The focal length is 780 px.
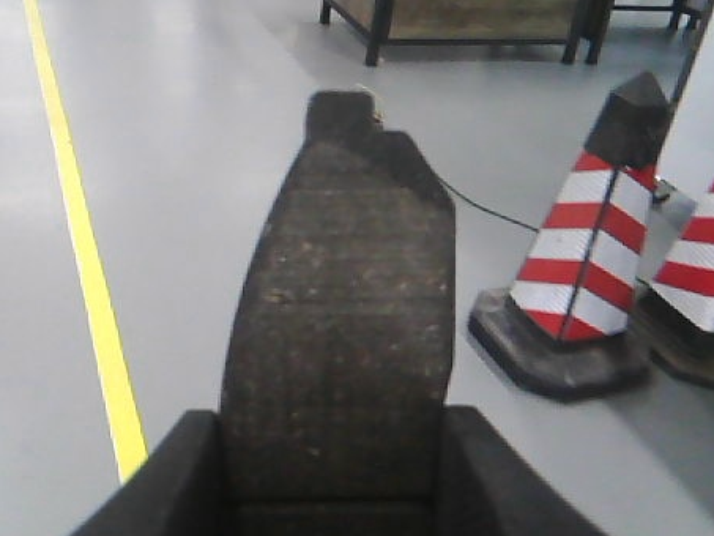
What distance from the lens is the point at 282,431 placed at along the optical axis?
116mm

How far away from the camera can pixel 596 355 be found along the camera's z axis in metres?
1.795

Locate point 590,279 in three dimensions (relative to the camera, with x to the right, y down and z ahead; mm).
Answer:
(502, 26, 1701)

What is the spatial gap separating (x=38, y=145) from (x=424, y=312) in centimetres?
255.9

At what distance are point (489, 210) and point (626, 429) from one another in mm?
968

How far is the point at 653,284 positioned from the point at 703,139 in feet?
2.300

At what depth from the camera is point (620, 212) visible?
164.7 cm

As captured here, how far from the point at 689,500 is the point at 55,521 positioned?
1.185 meters

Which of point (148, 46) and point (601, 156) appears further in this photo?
point (148, 46)

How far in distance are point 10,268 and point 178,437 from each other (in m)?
1.939

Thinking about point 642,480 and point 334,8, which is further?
point 334,8

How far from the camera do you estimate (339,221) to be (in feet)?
0.406

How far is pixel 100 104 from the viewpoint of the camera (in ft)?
9.106

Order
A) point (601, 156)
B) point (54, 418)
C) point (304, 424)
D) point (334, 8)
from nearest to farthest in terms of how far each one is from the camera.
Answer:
point (304, 424), point (54, 418), point (601, 156), point (334, 8)

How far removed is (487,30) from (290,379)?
12.513 feet

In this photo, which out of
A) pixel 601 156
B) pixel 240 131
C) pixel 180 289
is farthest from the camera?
pixel 240 131

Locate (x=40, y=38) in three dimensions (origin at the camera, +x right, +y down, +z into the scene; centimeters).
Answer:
(-134.6, -97.5, 327.5)

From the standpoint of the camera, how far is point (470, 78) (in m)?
3.582

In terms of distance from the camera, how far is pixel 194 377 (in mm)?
1636

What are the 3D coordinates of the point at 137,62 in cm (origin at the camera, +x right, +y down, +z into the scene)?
(-90.7, -85.1, 319.3)

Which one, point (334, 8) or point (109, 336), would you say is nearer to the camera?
point (109, 336)

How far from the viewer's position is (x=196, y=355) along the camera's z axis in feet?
5.564

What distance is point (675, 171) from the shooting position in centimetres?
258.9
